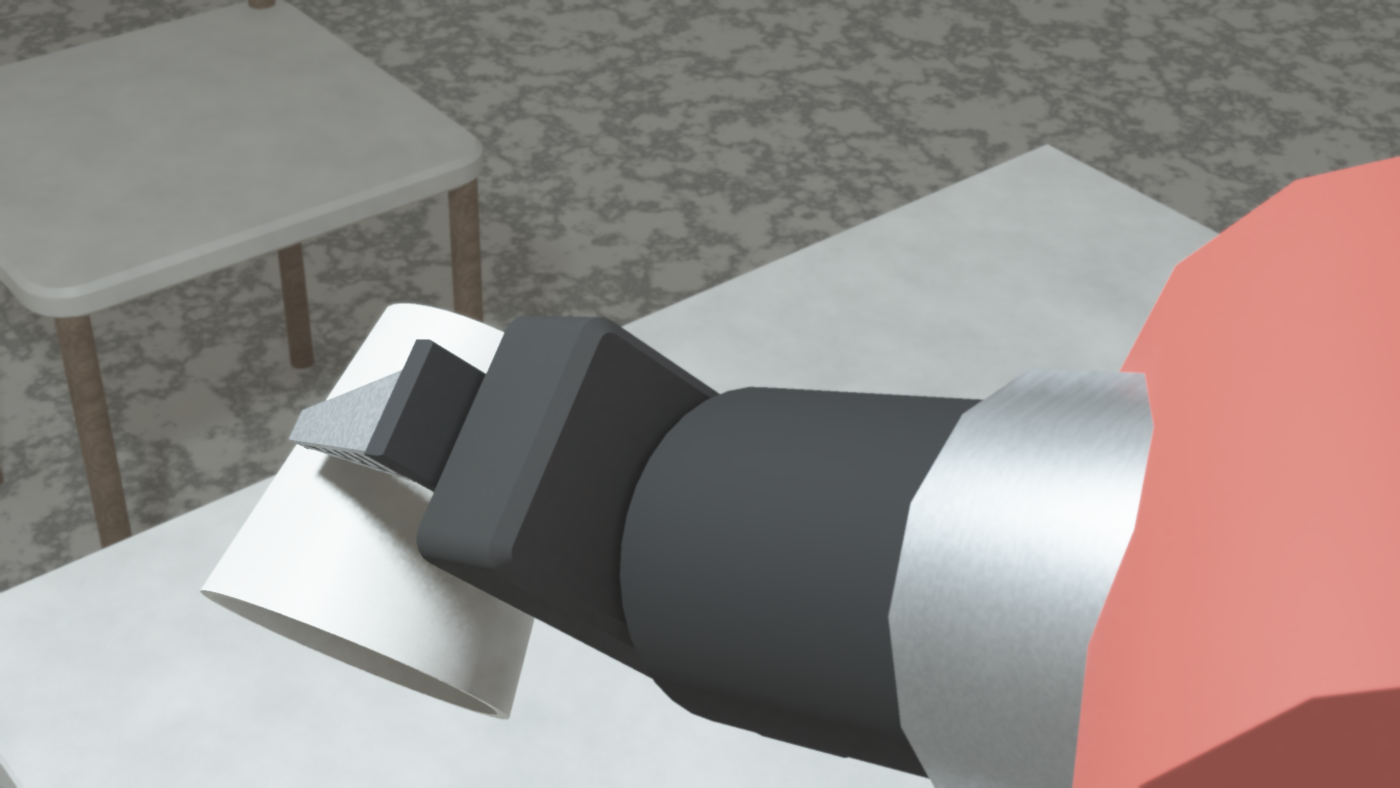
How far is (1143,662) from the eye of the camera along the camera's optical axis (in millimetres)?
216

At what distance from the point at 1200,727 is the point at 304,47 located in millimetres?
1759

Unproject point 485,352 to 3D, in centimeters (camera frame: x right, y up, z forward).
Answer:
(-4.9, 0.9, 42.3)

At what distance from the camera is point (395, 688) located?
85.3 cm

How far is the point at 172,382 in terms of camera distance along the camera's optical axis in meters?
2.164

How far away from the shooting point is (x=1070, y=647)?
0.249 m

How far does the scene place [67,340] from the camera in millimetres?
1520

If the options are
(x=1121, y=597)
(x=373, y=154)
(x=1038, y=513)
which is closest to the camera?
(x=1121, y=597)

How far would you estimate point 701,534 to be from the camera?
317 mm

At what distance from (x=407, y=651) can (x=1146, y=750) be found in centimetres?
22.5

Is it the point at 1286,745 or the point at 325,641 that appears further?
the point at 325,641

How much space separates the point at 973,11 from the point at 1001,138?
1.433 feet

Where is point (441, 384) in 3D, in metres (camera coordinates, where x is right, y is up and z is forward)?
(-0.048, 0.002, 0.344)

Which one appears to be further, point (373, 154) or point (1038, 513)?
point (373, 154)

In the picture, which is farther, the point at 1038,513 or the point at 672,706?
the point at 672,706

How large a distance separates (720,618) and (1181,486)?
0.100m

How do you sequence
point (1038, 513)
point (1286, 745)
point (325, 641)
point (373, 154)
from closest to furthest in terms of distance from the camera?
point (1286, 745) → point (1038, 513) → point (325, 641) → point (373, 154)

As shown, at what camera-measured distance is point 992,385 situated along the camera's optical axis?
1.062 meters

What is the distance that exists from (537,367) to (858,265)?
83.8cm

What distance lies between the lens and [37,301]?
149.7 cm

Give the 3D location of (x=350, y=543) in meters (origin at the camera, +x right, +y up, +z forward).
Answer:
(-0.076, -0.032, 0.402)

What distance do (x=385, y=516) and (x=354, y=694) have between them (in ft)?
1.531

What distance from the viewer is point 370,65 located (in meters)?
1.828
